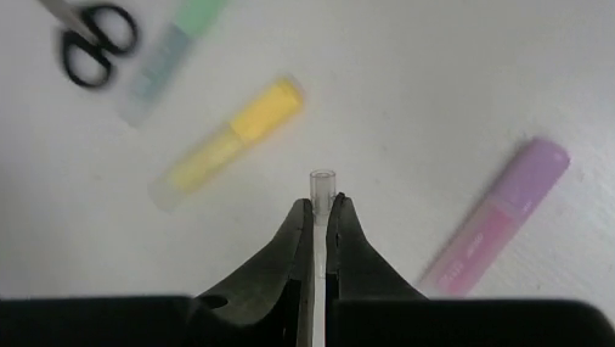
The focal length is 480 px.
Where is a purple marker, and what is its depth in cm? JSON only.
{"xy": [531, 174], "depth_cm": 26.6}
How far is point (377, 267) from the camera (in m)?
0.091
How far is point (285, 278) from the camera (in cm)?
8.5
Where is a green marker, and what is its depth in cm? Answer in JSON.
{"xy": [204, 0], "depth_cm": 32.2}
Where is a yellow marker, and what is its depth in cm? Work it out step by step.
Location: (281, 101)
Opposite edges: (154, 198), (298, 88)
Apparent span = √((298 - 154)² + (198 - 88)²) = 181 px
Actual span ≈ 12.2 cm
Distance = focal length × actual span / apparent span = 480 × 12.2 / 181 = 32.4 cm
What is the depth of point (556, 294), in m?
0.257
